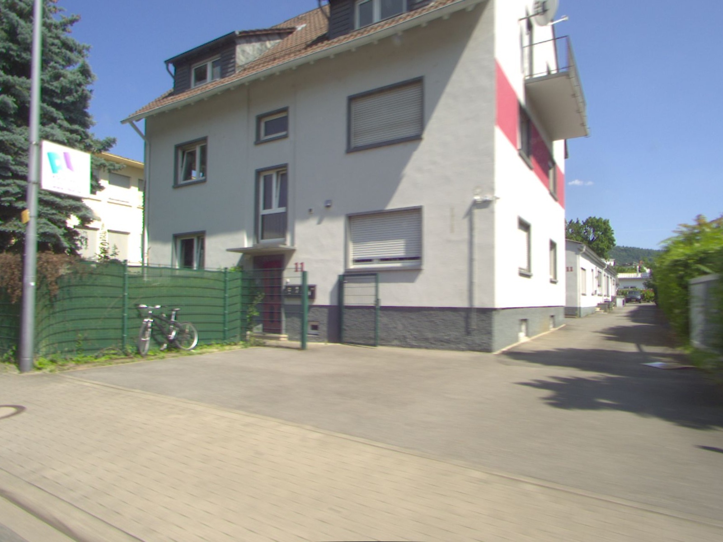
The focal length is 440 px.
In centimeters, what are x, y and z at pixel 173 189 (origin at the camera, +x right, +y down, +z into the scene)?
(-653, -273, 1566)

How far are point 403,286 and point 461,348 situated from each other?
2002 millimetres

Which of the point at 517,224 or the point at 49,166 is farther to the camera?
the point at 517,224

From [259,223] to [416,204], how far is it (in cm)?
532

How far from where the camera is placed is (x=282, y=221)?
13.2 m

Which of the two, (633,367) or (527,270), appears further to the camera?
(527,270)

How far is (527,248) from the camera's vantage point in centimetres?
1270

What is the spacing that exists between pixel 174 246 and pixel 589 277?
25.3m

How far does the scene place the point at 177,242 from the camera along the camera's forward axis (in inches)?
613

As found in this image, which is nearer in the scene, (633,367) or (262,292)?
(633,367)

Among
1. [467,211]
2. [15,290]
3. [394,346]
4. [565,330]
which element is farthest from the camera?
[565,330]

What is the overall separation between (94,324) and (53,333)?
0.67 metres

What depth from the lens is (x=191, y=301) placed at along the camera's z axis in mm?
10290

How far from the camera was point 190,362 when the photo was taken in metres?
8.33

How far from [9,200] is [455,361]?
13459mm

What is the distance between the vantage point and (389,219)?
1112 cm

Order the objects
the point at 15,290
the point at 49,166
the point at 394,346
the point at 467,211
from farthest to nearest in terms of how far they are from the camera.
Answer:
the point at 394,346, the point at 467,211, the point at 15,290, the point at 49,166

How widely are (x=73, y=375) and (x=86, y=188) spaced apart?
3264 millimetres

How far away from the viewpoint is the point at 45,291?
26.2ft

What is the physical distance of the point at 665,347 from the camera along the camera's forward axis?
1147 cm

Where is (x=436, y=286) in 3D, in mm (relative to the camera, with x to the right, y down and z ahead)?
(1743, 335, 10255)

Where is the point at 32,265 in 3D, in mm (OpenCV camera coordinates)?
(-5352, -89, 7323)

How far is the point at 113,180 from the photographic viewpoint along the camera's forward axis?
2190 centimetres
